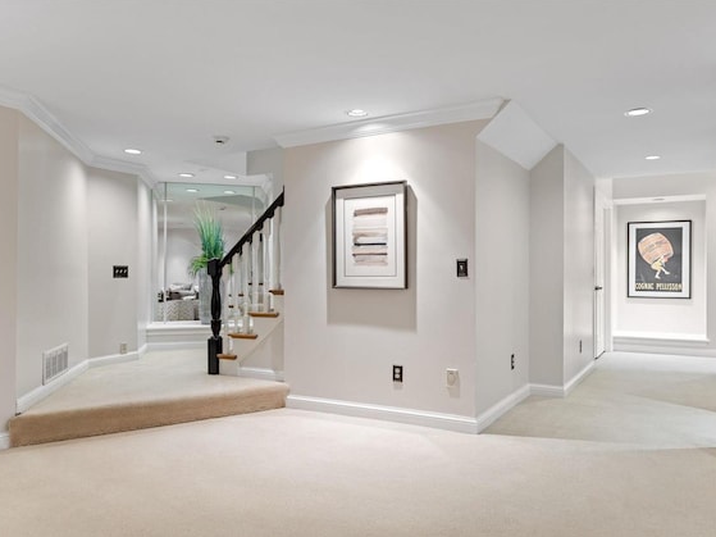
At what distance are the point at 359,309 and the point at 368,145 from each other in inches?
52.1

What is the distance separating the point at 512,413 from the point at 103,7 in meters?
3.95

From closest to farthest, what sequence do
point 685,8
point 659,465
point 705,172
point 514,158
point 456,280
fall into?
point 685,8, point 659,465, point 456,280, point 514,158, point 705,172

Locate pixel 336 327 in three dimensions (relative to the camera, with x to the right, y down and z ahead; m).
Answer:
(-0.18, 0.49, 4.52)

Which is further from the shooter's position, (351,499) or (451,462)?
(451,462)

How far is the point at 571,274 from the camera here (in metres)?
5.46

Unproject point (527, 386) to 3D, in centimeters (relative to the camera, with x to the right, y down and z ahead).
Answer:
(162, 113, 514)

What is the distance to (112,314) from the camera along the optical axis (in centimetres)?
596

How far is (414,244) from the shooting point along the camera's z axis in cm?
417

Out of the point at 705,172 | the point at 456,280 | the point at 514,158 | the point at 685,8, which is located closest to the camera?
the point at 685,8

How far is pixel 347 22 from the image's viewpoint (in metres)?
2.57

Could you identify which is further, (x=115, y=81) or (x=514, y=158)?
(x=514, y=158)

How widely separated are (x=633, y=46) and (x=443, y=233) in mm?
1740

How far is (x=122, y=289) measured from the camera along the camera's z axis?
239 inches

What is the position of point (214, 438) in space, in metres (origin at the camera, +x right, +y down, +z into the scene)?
(-1.01, 1.20, 3.86)

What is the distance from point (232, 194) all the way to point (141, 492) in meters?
5.44

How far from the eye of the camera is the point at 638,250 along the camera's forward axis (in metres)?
8.44

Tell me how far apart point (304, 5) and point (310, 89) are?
1.11m

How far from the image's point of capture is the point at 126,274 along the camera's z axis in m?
6.11

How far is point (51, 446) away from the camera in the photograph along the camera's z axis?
3.76 meters

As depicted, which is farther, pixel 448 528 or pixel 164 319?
pixel 164 319

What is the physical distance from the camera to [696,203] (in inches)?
320

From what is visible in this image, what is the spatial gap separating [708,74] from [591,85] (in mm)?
669
